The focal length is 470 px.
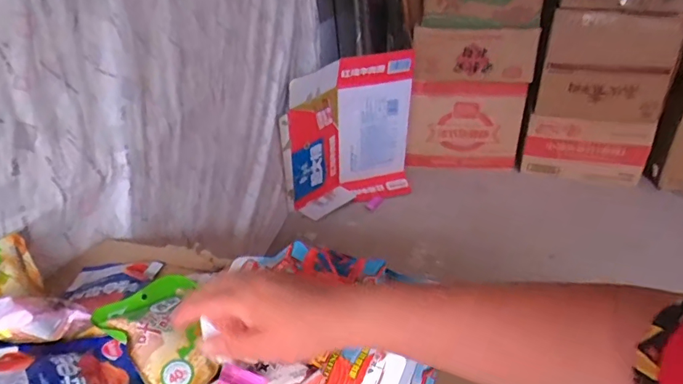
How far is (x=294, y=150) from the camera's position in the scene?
5.201 feet

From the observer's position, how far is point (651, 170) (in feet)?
6.173

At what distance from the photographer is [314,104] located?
153.9cm

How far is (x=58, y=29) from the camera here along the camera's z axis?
0.621m

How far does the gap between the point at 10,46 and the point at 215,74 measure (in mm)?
523

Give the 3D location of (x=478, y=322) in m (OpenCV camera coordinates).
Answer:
(0.107, 0.102, 0.375)

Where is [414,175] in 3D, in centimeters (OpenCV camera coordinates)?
(28.7, -6.4, 188.1)

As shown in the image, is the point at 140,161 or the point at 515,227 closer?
the point at 140,161

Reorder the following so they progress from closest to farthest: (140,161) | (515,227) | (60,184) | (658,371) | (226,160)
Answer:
1. (658,371)
2. (60,184)
3. (140,161)
4. (226,160)
5. (515,227)

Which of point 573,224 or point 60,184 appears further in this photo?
point 573,224

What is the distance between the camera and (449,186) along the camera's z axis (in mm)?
1872

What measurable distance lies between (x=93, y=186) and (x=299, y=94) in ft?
2.920

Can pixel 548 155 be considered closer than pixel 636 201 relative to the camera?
No

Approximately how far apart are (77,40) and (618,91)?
1.710 meters

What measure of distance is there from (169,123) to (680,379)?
0.822m

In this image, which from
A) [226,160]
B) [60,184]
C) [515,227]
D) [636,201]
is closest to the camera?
[60,184]

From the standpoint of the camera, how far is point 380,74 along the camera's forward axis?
1.562 meters

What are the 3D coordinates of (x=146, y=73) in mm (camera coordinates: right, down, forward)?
(-335, -204, 797)

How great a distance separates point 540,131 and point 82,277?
65.21 inches

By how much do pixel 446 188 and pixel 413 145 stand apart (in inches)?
9.21

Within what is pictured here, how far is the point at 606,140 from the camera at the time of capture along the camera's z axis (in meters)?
1.813

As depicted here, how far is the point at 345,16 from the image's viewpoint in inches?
66.10

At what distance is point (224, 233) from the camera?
3.845 ft
